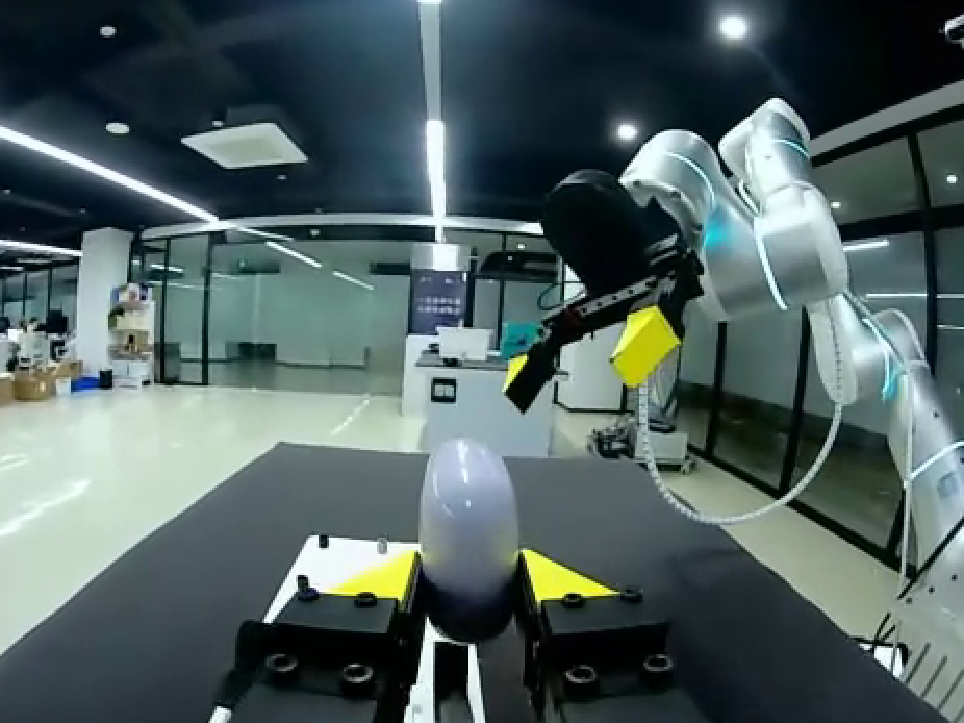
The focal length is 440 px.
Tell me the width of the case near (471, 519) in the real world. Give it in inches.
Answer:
About 0.9 in across.
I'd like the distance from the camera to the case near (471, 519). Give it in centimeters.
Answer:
It's 9.6 cm away.
